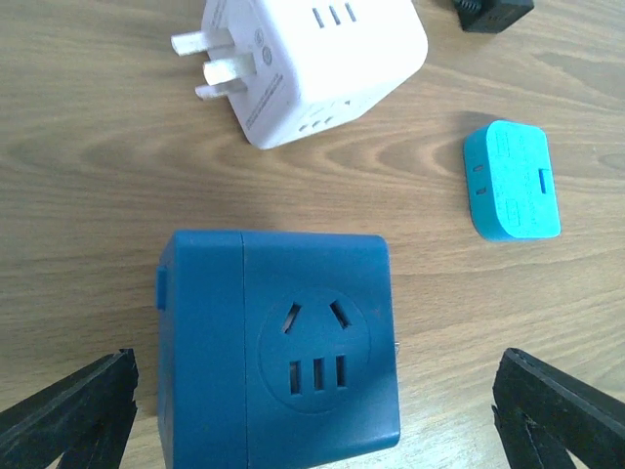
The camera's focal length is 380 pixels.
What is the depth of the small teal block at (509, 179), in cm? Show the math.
Actual size ≈ 6.5 cm
Edges: (502, 120), (518, 240)
Size in pixels = √((518 − 502)² + (240 − 120)²) = 121 px
Depth = focal length × actual size / size in pixels = 380 × 6.5 / 121 = 20.4 cm
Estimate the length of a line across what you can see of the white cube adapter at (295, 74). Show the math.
Actual size ≈ 7.1 cm
Edges: (204, 74), (412, 74)
Size in pixels = 412 − 204 = 208 px
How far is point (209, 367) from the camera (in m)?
0.084
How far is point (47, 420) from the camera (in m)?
0.066
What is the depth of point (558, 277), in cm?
23.3
